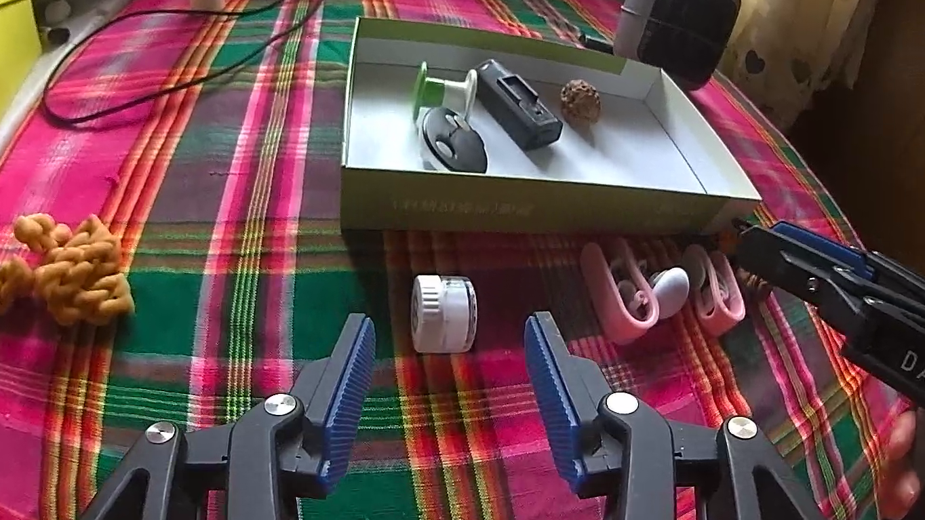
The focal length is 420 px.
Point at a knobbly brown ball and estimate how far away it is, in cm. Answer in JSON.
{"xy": [580, 100], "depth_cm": 24.7}
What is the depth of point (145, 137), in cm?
18.5
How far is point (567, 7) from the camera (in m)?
0.470
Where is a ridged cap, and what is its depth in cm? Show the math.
Pixel: (428, 314)
Edges: (427, 275), (427, 352)
Apparent size = 352 − 275 = 77 px
Physical size ≈ 2.6 cm
Depth = focal length × physical size ÷ apparent size = 420 × 2.6 ÷ 77 = 14.2 cm
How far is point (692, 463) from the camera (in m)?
0.061
